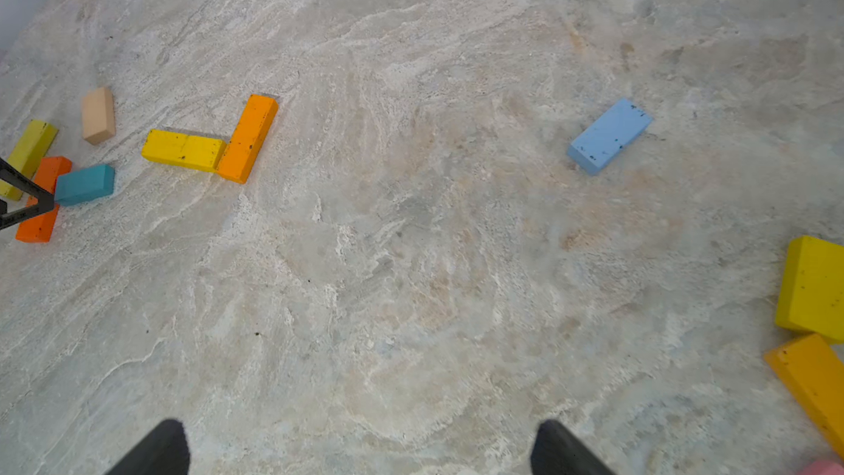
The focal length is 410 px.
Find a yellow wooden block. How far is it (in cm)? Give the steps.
Position in the image: (816, 294)
Endpoints: (810, 332), (828, 241)
Size in the image = √((828 − 810)² + (332 − 241)²) = 93 px
Physical size ≈ 6.1 cm
Distance from the camera = focal length × physical size / size in the image = 410 × 6.1 / 93 = 26.9 cm
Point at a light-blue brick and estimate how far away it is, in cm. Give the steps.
Position in the image: (618, 127)
Endpoints: (578, 163), (638, 108)
Size in the image = √((638 − 578)² + (163 − 108)²) = 81 px
Physical size ≈ 6.7 cm
Distance from the camera = focal length × physical size / size in the image = 410 × 6.7 / 81 = 33.9 cm
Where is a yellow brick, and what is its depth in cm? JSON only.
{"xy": [180, 150], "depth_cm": 41.6}
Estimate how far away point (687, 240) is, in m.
0.31
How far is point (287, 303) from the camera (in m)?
0.36
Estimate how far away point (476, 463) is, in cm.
29.0
